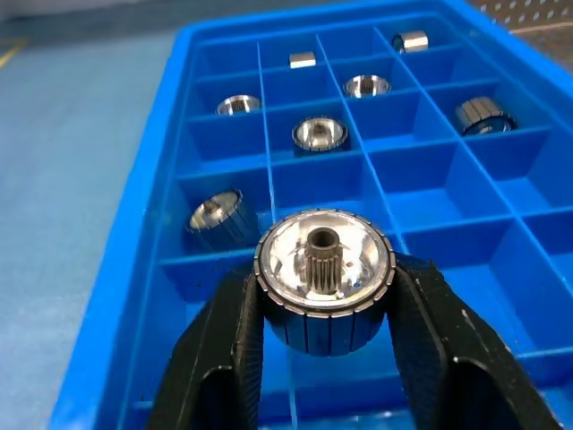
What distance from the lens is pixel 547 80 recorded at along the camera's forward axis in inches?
7.58

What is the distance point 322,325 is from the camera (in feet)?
0.28

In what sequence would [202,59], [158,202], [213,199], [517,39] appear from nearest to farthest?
[158,202], [213,199], [517,39], [202,59]

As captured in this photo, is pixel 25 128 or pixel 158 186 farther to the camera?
pixel 25 128

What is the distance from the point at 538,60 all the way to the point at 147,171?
23.1 centimetres

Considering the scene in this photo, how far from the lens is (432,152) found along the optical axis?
0.634 ft

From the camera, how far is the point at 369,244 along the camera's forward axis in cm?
9.8

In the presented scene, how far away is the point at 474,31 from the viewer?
0.25 m

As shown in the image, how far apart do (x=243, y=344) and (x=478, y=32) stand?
0.28 m

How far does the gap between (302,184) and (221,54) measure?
18.7cm

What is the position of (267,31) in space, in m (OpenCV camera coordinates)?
(-0.018, -0.168, 0.313)

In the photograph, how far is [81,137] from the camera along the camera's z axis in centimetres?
31.9

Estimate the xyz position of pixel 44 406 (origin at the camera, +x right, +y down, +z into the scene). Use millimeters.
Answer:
(-112, 86, 160)

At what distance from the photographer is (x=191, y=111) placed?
0.24 m

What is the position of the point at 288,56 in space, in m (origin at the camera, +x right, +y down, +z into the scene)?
(0.001, -0.135, 0.292)

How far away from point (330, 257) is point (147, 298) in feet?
0.25

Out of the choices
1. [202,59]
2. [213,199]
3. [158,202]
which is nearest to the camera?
[158,202]

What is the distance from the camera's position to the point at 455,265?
0.17 metres

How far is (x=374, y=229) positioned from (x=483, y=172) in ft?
0.33

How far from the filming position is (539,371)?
4.78 inches

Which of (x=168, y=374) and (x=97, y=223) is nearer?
(x=168, y=374)

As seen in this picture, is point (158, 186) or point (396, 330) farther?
point (158, 186)

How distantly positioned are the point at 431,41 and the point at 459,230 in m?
0.23
